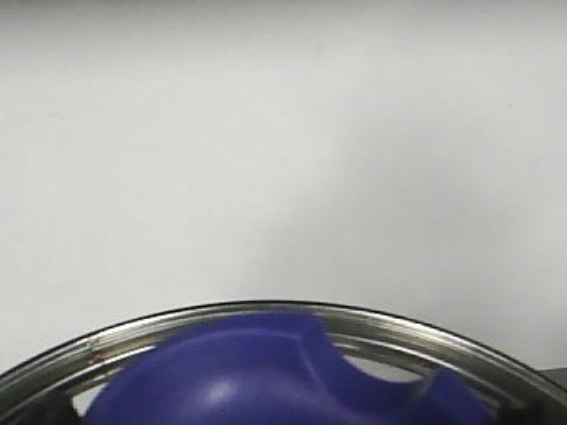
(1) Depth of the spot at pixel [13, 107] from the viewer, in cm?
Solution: 38.5 centimetres.
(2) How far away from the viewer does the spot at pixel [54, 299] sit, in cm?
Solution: 44.9 centimetres.
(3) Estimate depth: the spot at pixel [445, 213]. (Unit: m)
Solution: 0.451 metres.
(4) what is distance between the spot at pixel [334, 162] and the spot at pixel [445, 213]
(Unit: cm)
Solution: 7.4 centimetres.
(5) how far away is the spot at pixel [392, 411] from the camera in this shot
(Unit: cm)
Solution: 11.8 centimetres.
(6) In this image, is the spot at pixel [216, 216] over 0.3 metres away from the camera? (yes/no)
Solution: Yes.
